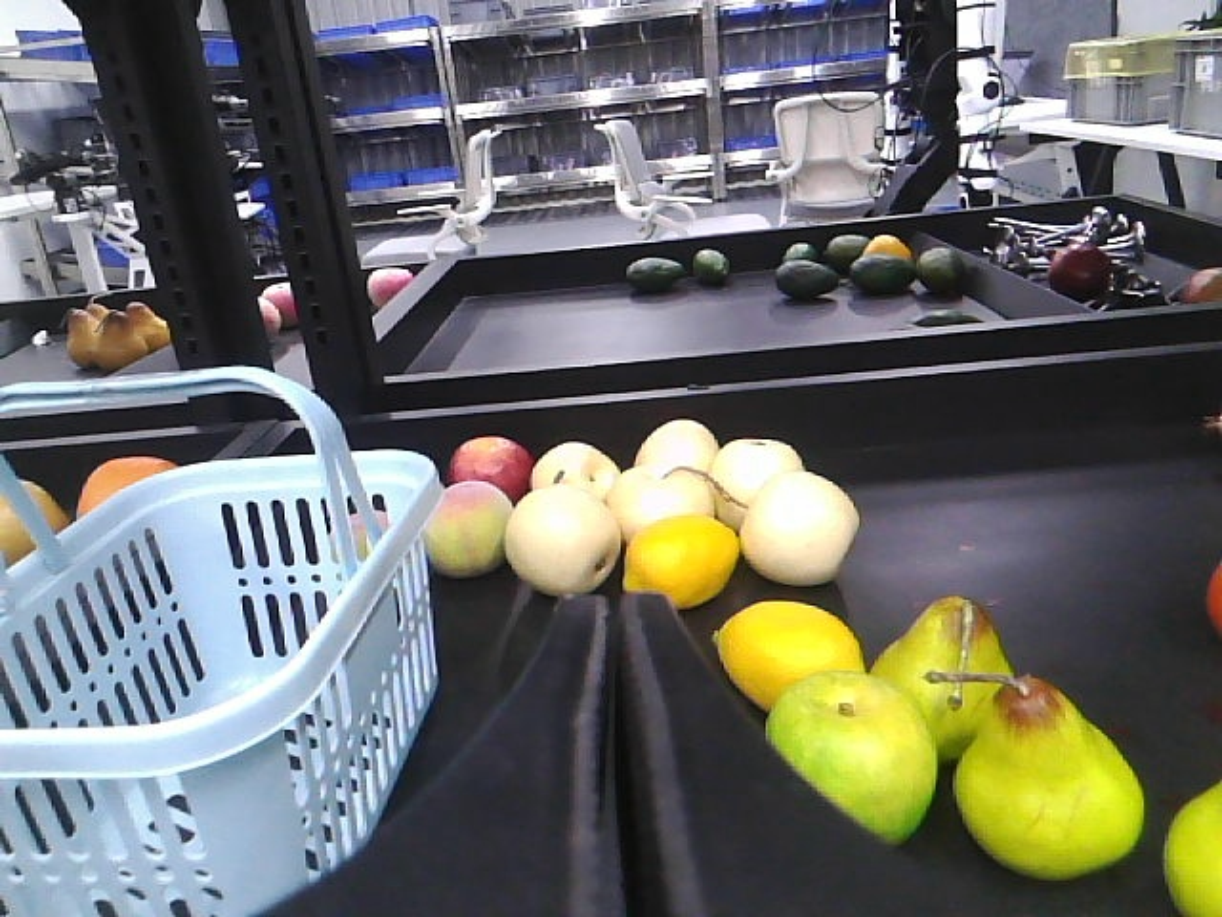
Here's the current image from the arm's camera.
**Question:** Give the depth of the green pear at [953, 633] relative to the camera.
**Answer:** 47.7 centimeters

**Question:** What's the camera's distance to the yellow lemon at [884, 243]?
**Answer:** 145.2 centimeters

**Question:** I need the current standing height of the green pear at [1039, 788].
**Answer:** 9.7 centimeters

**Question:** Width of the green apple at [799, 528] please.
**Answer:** 7.4 centimeters

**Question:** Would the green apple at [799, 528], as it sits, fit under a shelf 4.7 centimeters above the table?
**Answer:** No

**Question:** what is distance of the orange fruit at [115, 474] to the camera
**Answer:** 80.9 centimeters

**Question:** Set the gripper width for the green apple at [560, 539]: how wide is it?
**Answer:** 8.2 centimeters

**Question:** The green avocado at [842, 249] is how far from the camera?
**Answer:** 153.7 centimeters

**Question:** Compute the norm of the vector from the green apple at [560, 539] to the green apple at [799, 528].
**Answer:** 16.6 centimeters

